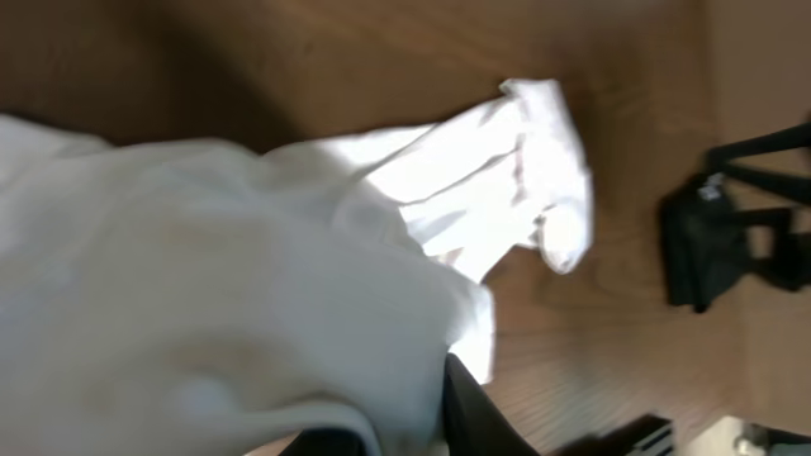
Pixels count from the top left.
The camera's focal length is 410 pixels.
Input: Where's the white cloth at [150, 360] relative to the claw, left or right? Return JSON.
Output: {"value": "left"}
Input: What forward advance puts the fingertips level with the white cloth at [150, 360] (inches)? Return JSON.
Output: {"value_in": 2.4}
